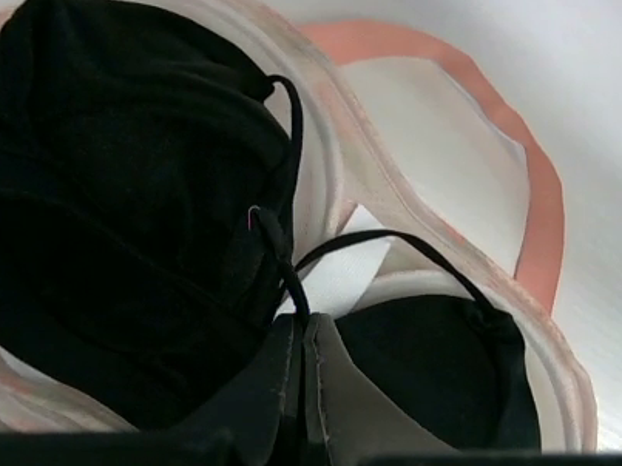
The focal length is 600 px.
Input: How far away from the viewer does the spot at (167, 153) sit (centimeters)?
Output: 19.8 centimeters.
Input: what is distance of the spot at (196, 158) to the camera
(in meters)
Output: 0.202 meters.
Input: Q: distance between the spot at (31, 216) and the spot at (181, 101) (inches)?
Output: 2.4 inches.
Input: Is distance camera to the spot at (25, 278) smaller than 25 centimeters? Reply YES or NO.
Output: YES.
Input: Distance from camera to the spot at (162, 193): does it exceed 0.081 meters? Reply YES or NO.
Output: YES.
